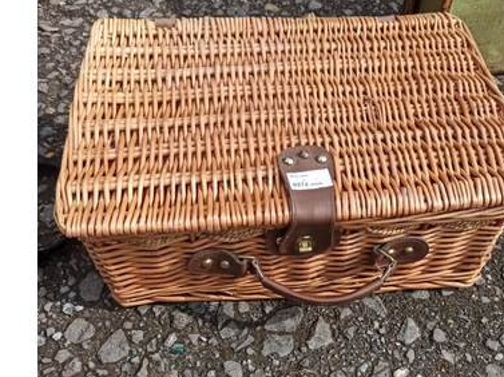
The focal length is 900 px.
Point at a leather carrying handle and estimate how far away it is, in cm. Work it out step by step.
Position in the image: (252, 265)
Opposite edges: (190, 270), (425, 254)
Apparent span = √((425 − 190)² + (270 − 254)²) = 236 px
Real span ≈ 21.8 cm
Depth = focal length × real span ÷ apparent span = 900 × 21.8 ÷ 236 = 83.1 cm
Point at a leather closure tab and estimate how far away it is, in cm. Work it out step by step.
Position in the image: (308, 202)
Opposite edges: (305, 257), (310, 146)
Apparent span = √((310 − 305)² + (257 − 146)²) = 111 px
Real span ≈ 9.6 cm
Depth = focal length × real span ÷ apparent span = 900 × 9.6 ÷ 111 = 77.8 cm
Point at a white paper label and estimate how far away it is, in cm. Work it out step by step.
Position in the image: (310, 179)
Opposite edges: (289, 181), (330, 179)
Apparent span = √((330 − 289)² + (181 − 179)²) = 41 px
Real span ≈ 3.6 cm
Depth = focal length × real span ÷ apparent span = 900 × 3.6 ÷ 41 = 79.0 cm
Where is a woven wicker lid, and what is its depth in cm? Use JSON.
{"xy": [276, 98], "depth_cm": 84.9}
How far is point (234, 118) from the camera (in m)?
0.829
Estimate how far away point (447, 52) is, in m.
0.891
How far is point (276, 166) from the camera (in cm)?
79.4
